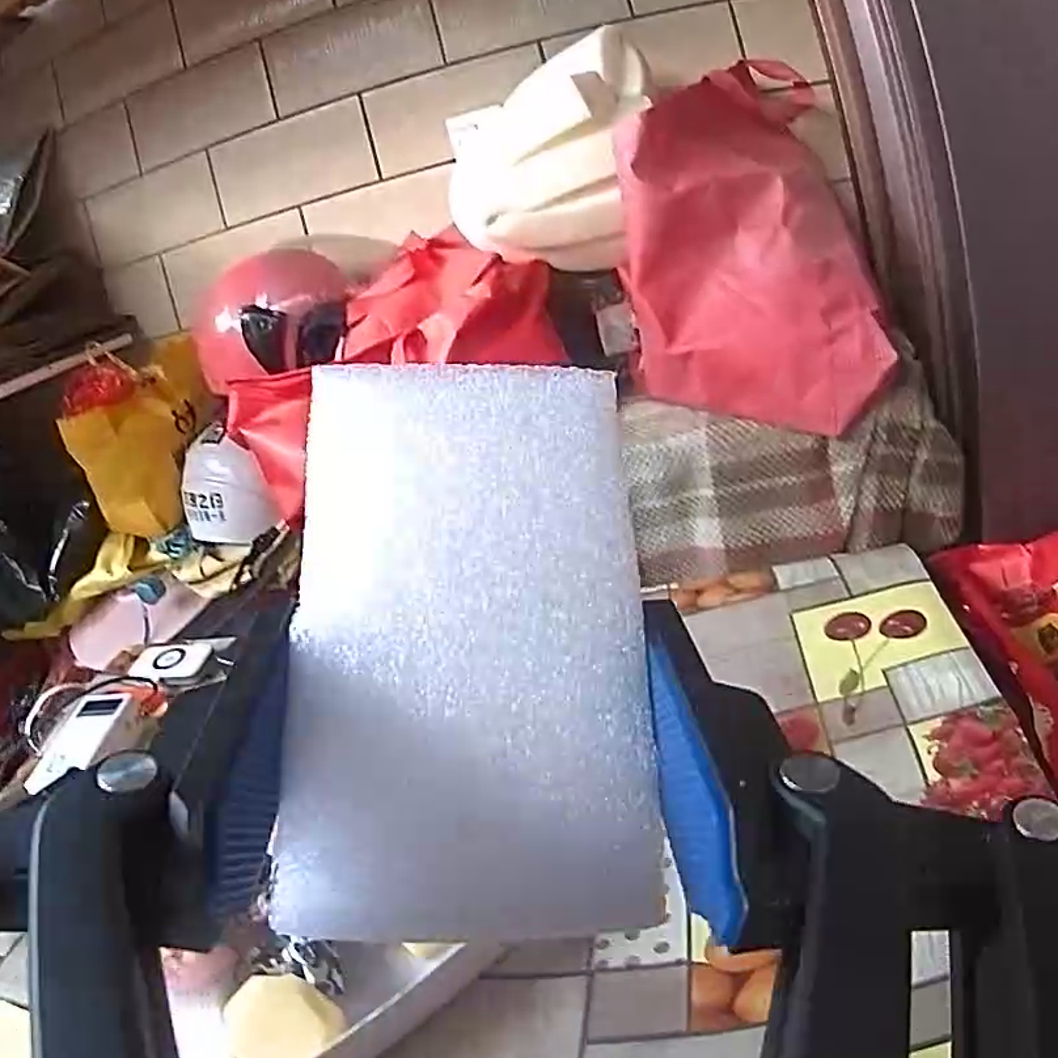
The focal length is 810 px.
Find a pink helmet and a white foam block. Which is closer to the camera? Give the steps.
Pink helmet: at (270, 310), depth ≈ 100.7 cm
White foam block: at (466, 754), depth ≈ 9.5 cm
Compare the depths: 9.5 < 100.7
Answer: white foam block
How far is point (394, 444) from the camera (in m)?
0.125
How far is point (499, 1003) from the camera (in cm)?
35.9
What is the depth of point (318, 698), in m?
0.101
